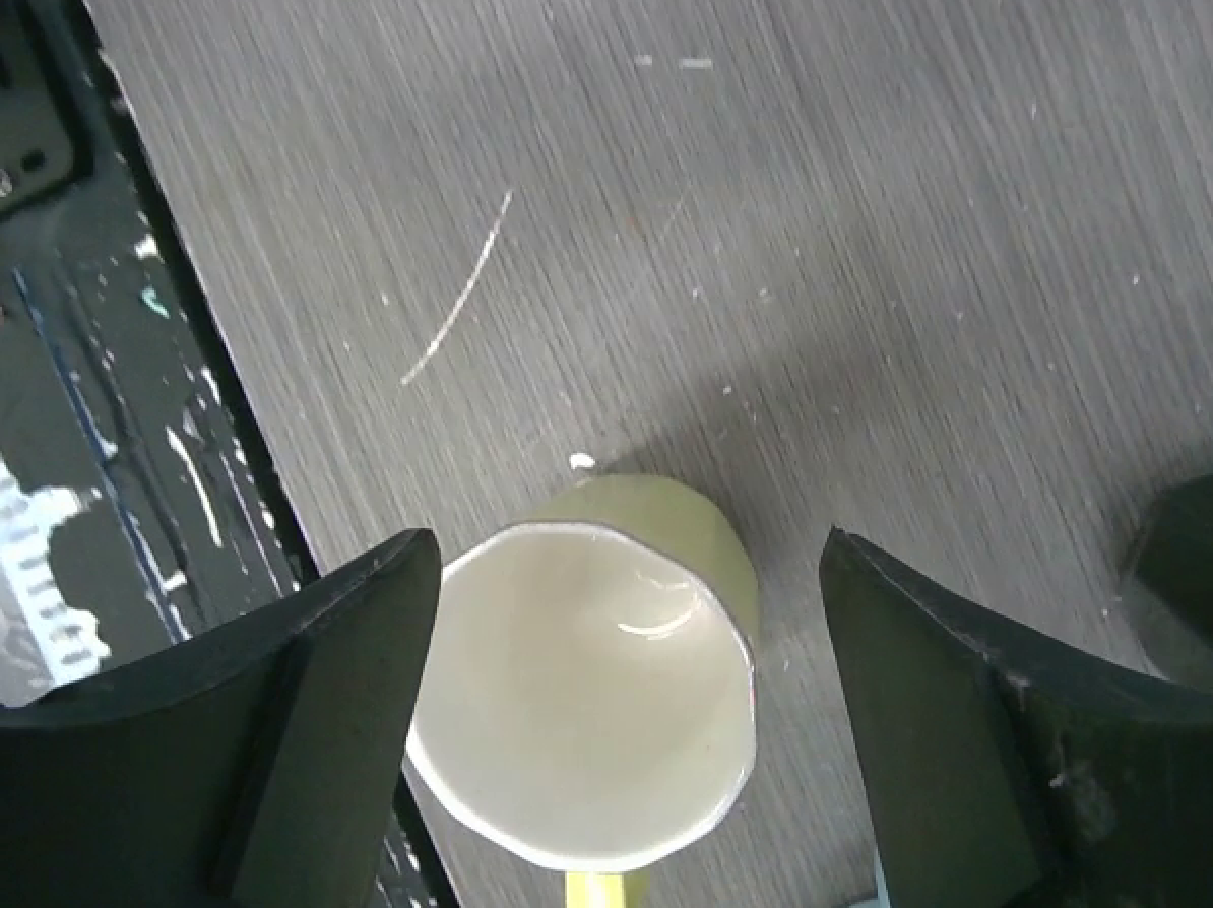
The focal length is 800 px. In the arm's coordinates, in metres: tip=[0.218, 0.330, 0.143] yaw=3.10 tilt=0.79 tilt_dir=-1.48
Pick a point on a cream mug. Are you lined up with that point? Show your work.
Cream mug: at (584, 738)
Where the gripper would land if it went straight down: (648, 521)
Gap right in the picture: about -0.022 m
Gap up in the picture: about -0.065 m
Picture right, in the arm's axes = (cos(yaw), sin(yaw)) = (cos(3.10), sin(3.10)) = (-0.999, 0.042)
Picture up, in the arm's axes = (-sin(yaw), cos(yaw)) = (-0.042, -0.999)
Move = gap right * picture right + gap up * picture up = -0.022 * (-0.999, 0.042) + (-0.065) * (-0.042, -0.999) = (0.025, 0.064) m
Goal = tip + move = (0.218, 0.330) + (0.025, 0.064) = (0.243, 0.394) m
Length of the move = sqrt(0.025^2 + 0.064^2) = 0.069 m
Lined up (within 0.02 m)? 0.069 >= 0.02, so no
